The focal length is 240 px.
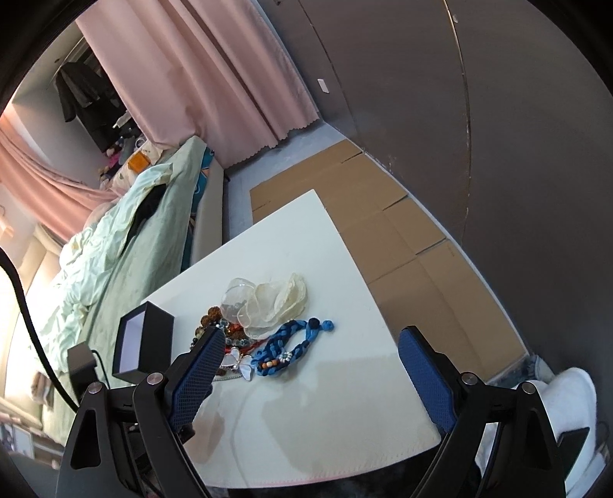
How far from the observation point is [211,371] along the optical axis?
0.289ft

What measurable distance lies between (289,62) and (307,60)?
0.262m

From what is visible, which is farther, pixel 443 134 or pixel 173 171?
pixel 173 171

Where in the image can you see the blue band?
[291, 346]

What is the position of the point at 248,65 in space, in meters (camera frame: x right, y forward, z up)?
(-0.355, 1.108, 1.136)

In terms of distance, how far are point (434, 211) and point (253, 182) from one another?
108.8 centimetres

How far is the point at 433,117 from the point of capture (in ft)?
1.450

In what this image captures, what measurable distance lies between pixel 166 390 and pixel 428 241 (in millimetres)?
776

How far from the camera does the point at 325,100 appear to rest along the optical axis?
3.952ft

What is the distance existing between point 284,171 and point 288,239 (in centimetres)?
112.2

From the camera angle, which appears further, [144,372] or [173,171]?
[173,171]

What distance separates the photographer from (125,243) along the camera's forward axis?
2.250ft

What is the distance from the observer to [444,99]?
362mm

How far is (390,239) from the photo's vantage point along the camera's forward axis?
30.12 inches

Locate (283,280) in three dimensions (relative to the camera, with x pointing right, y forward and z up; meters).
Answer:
(-0.027, 0.282, -0.037)

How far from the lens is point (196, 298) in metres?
0.339

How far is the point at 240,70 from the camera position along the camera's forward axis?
3.653ft

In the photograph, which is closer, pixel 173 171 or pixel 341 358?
pixel 341 358
